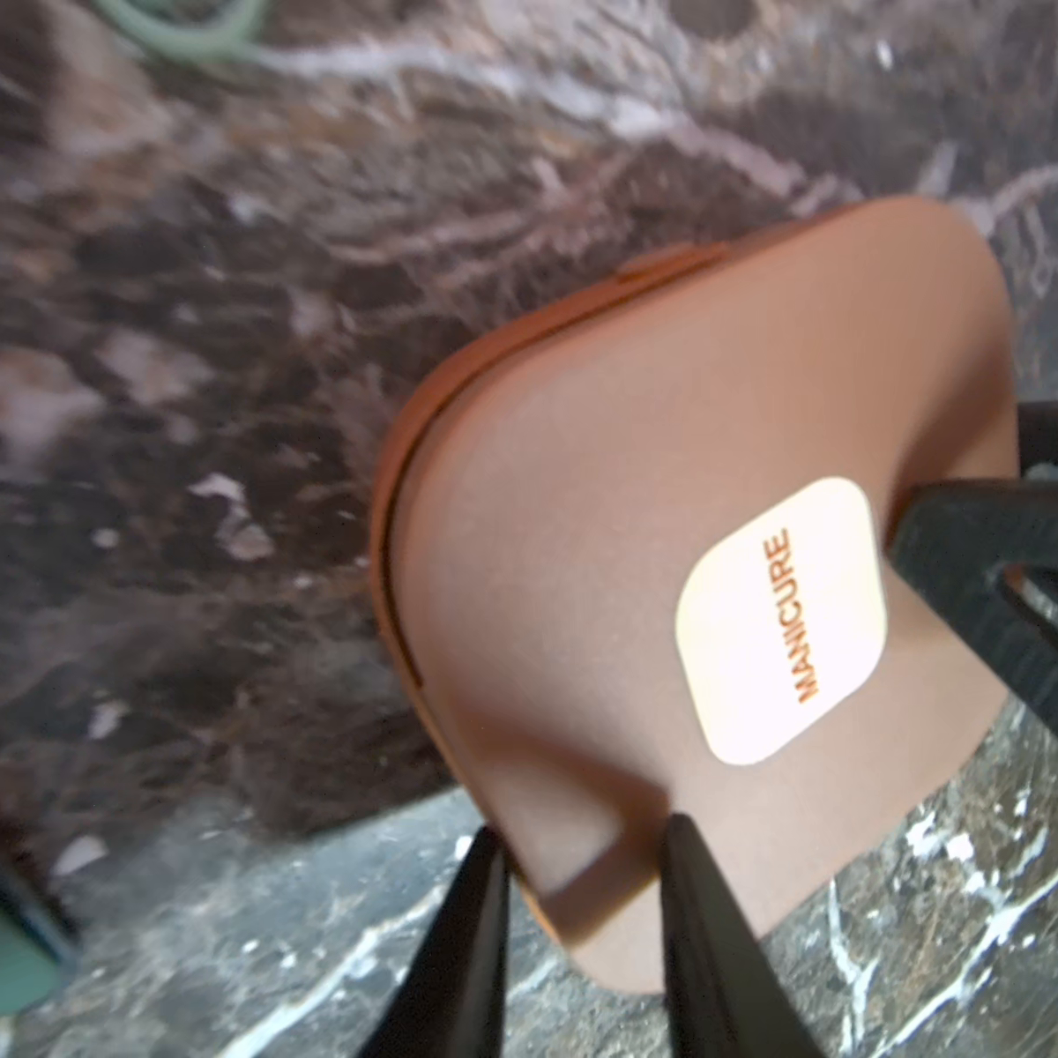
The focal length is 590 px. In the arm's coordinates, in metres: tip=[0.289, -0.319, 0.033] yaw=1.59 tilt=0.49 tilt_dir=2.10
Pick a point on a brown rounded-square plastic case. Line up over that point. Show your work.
Brown rounded-square plastic case: pixel (753, 368)
Spot straight below the gripper: (583, 849)
Gap right in the image ≈ 0.021 m
Gap up in the image ≈ 0.071 m
Image right, in the arm's axes = (cos(yaw), sin(yaw)) = (cos(1.59), sin(1.59)) = (-0.019, 1.000)
Image up, in the arm's axes = (-sin(yaw), cos(yaw)) = (-1.000, -0.019)
Move = gap right × image right + gap up × image up = 0.021 × (-0.019, 1.000) + 0.071 × (-1.000, -0.019) = (-0.071, 0.020) m
Target = tip + move = (0.289, -0.319) + (-0.071, 0.020) = (0.218, -0.299) m
Length of the move = √((-0.071)² + 0.020²) = 0.074 m
Lined up already (within 0.02 m)? 0.074 ≥ 0.02, so no
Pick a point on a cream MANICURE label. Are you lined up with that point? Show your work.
Cream MANICURE label: pixel (783, 604)
Spot straight below the gripper: (583, 849)
Gap right in the image ≈ 0.031 m
Gap up in the image ≈ 0.037 m
Image right, in the arm's axes = (cos(yaw), sin(yaw)) = (cos(1.59), sin(1.59)) = (-0.019, 1.000)
Image up, in the arm's axes = (-sin(yaw), cos(yaw)) = (-1.000, -0.019)
Move = gap right × image right + gap up × image up = 0.031 × (-0.019, 1.000) + 0.037 × (-1.000, -0.019) = (-0.038, 0.030) m
Target = tip + move = (0.289, -0.319) + (-0.038, 0.030) = (0.251, -0.289) m
Length of the move = √((-0.038)² + 0.030²) = 0.048 m
Lined up (within 0.02 m)? 0.048 ≥ 0.02, so no
